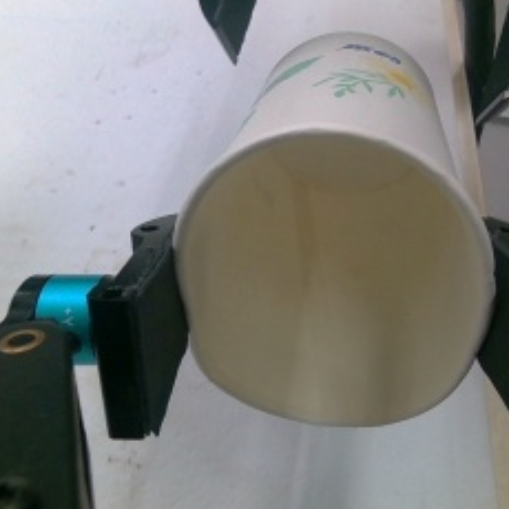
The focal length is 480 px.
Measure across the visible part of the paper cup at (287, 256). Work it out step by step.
Real size ~ 5.3 cm
Opposite edges: (184, 296), (461, 190)
Apparent size = sqrt((461 - 184)**2 + (296 - 190)**2) = 297 px
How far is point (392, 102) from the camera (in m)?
0.09
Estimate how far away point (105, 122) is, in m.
0.30
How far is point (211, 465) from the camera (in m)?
0.19
